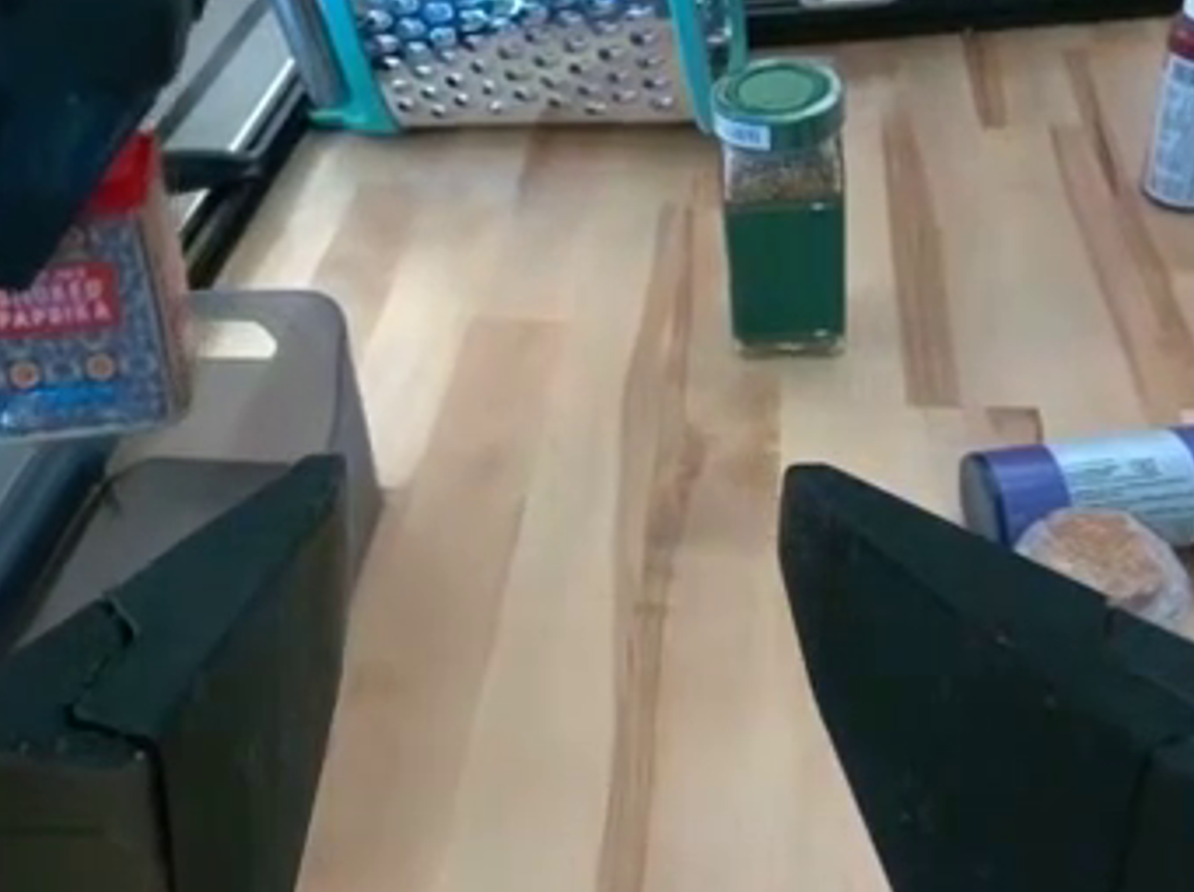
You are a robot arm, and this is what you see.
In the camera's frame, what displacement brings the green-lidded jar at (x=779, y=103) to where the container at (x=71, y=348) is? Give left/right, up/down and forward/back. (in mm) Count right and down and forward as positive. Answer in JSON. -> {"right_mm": -219, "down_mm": 81, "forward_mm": -57}
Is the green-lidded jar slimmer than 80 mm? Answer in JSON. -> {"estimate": true}
